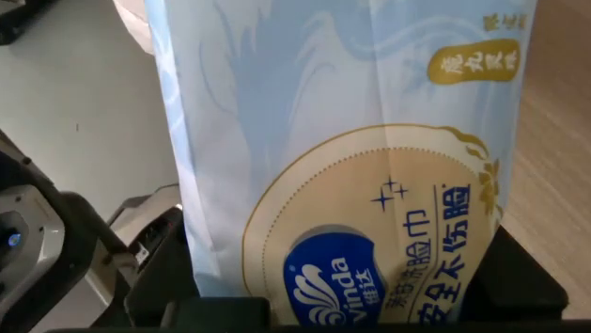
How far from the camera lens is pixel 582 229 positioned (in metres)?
0.269

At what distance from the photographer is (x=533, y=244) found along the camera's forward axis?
27.4cm

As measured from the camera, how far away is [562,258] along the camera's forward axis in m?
0.268

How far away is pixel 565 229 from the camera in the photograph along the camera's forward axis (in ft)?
0.891

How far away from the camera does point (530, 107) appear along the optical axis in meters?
0.303

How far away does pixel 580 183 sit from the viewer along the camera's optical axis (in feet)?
0.910

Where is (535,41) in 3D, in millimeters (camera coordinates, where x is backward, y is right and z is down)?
(-316, 248, -129)

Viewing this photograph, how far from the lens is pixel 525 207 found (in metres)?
0.282

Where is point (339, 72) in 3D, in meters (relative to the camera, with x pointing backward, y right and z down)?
(-0.056, 0.008, -0.017)

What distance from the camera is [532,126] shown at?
0.298 metres

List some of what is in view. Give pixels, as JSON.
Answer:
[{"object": "pack", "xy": [351, 138]}]
